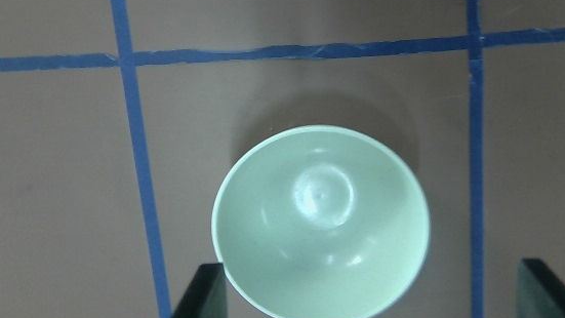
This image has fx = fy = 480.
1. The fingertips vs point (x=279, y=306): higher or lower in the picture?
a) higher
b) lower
a) higher
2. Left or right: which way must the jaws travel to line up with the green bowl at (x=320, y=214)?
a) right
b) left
b) left
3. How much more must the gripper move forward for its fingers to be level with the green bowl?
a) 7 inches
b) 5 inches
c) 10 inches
a) 7 inches
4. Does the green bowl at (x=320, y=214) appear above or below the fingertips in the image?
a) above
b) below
a) above
